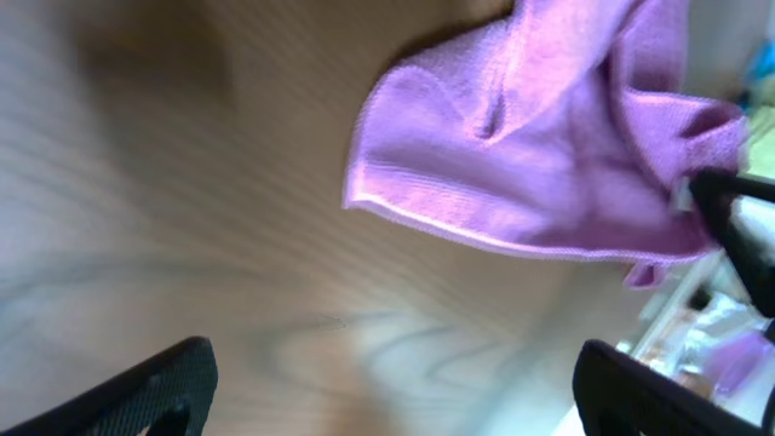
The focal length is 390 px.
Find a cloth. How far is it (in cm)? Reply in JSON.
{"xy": [530, 138], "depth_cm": 24.8}
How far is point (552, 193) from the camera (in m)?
0.246
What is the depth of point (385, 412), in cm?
34.7
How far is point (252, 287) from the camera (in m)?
0.194
